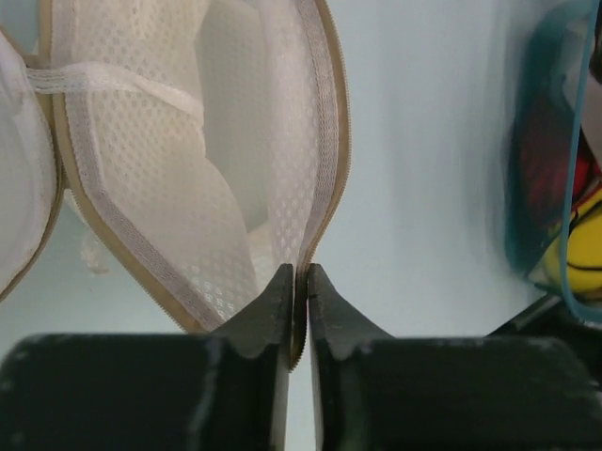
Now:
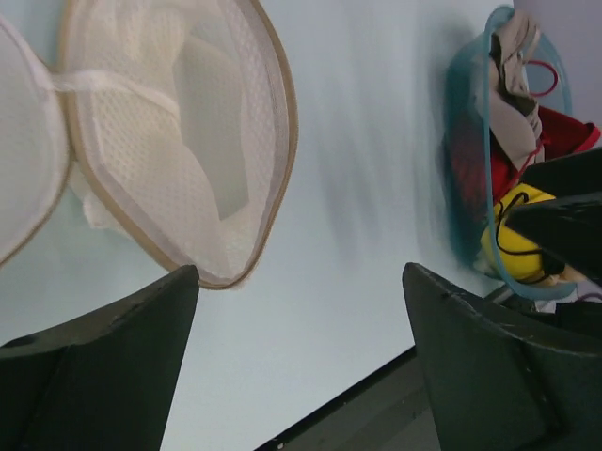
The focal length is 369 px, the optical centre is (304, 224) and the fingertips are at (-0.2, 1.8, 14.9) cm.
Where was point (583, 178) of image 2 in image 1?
out of view
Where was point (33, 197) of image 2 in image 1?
[10, 240]
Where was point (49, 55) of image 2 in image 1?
[27, 36]
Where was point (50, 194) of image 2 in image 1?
[33, 236]
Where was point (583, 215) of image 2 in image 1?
out of view
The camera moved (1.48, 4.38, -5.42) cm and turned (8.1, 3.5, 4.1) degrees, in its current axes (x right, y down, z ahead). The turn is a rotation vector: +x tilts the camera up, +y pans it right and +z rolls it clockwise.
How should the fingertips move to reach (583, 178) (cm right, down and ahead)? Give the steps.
Same point in image 1: out of view, so can't triangulate
Depth by eye ≈ 25.7 cm
Right of the camera ≈ 19.7 cm
Down from the camera ≈ -3.2 cm
From the fingertips = (right, down, depth) - fingertips = (19.7, -3.2, 25.7) - (-0.2, 1.8, 14.9) = (19.9, -5.0, 10.8) cm
Is that point where the fingertips would close? no
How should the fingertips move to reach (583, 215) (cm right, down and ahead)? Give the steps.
Same point in image 1: out of view, so can't triangulate
Depth by eye ≈ 18.2 cm
Right of the camera ≈ 14.0 cm
Down from the camera ≈ -0.4 cm
From the fingertips = (right, down, depth) - fingertips = (14.0, -0.4, 18.2) - (-0.2, 1.8, 14.9) = (14.2, -2.2, 3.3) cm
Is that point where the fingertips would close? no
